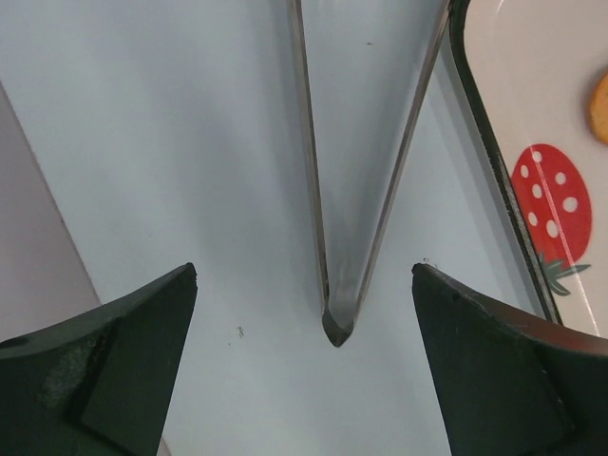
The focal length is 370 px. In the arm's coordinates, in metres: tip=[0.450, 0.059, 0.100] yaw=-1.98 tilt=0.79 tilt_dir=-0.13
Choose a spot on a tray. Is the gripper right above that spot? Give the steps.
Tray: pixel (530, 59)
Where the gripper would land: (341, 242)
Gap right in the picture: about 0.098 m
Gap up in the picture: about 0.098 m
Picture right, in the arm's axes = (cos(yaw), sin(yaw)) = (cos(-1.98), sin(-1.98)) = (-0.398, -0.917)
Picture up, in the arm's axes = (-sin(yaw), cos(yaw)) = (0.917, -0.398)
Move = gap right * picture right + gap up * picture up = 0.098 * (-0.398, -0.917) + 0.098 * (0.917, -0.398) = (0.051, -0.129) m
Goal = tip + move = (0.450, 0.059) + (0.051, -0.129) = (0.501, -0.070) m
Length of the move = sqrt(0.051^2 + (-0.129)^2) = 0.139 m
Lined up (within 0.02 m)? 0.139 >= 0.02, so no
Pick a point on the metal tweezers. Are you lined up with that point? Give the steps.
Metal tweezers: pixel (338, 332)
Where the gripper would land: (341, 242)
Gap right in the picture: about -0.002 m
Gap up in the picture: about -0.060 m
Picture right, in the arm's axes = (cos(yaw), sin(yaw)) = (cos(-1.98), sin(-1.98)) = (-0.398, -0.917)
Picture up, in the arm's axes = (-sin(yaw), cos(yaw)) = (0.917, -0.398)
Move = gap right * picture right + gap up * picture up = -0.002 * (-0.398, -0.917) + (-0.060) * (0.917, -0.398) = (-0.054, 0.026) m
Goal = tip + move = (0.450, 0.059) + (-0.054, 0.026) = (0.396, 0.085) m
Length of the move = sqrt((-0.054)^2 + 0.026^2) = 0.060 m
Lined up (within 0.02 m)? 0.060 >= 0.02, so no
